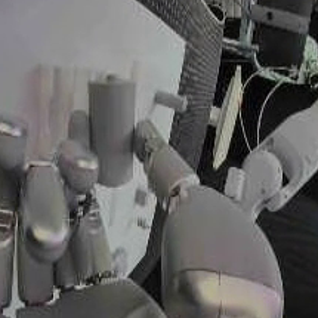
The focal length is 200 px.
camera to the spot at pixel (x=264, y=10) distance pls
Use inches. About 37.3 in.
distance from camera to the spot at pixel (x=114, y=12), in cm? About 16.0 cm.
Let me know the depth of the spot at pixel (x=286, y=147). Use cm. About 38.5 cm.
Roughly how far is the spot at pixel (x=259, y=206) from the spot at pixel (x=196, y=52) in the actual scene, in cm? About 28.4 cm.
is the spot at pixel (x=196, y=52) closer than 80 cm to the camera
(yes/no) Yes.
